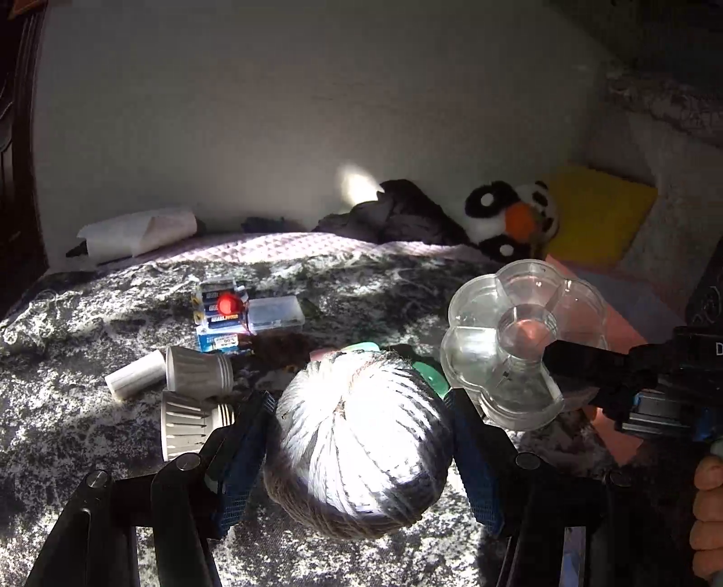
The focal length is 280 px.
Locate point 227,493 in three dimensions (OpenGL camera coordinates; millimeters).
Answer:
(-34, -49, -68)

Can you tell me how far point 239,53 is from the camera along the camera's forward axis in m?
0.529

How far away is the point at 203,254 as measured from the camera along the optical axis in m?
0.539

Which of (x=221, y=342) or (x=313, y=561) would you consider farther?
(x=221, y=342)

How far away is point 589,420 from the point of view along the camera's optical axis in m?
0.331

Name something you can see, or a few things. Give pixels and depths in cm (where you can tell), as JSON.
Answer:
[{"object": "small clear box", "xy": [276, 312]}, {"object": "clear plastic flower-shaped divided container", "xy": [506, 348]}, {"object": "grey marbled bedspread", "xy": [91, 325], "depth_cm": 32.7}, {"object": "white cylinder", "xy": [136, 374], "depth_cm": 26.4}]

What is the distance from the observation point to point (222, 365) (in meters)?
0.283

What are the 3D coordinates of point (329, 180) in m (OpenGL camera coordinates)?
(-0.076, 0.296, -0.752)

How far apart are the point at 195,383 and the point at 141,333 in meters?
0.157

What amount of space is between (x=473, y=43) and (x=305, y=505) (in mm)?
979

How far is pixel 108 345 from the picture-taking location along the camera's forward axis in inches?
12.14

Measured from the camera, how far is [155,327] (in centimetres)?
35.6

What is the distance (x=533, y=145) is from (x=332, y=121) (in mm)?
633

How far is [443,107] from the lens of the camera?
28.24 inches

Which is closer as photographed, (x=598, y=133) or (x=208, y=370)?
(x=208, y=370)

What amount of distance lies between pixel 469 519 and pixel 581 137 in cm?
120.5

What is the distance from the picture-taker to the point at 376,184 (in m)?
0.788

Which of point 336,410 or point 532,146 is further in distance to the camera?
point 532,146
